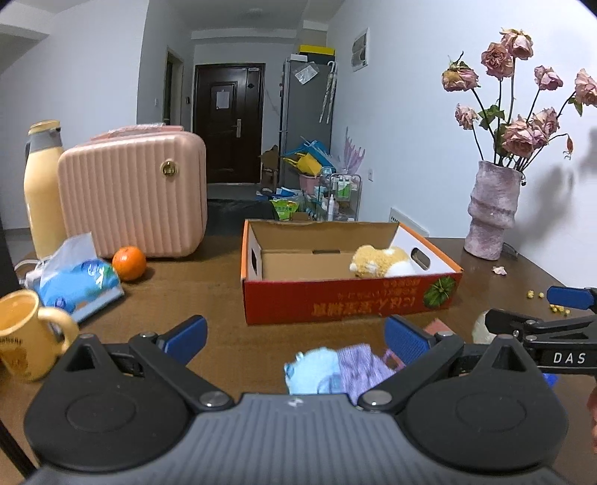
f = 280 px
The surface at <372, 158> from the surface at <117, 208>, distance in m?
1.742
In this picture, how far from the camera is the surface at <378, 213> in m?
1.778
I want to know how far the surface at <196, 102> is from the camera. (Unit: m)
3.941
How far does the camera sit from the surface at <226, 243> in m?
0.588
Checking: how far is the surface at <117, 208> from my camera right now in m?
0.426
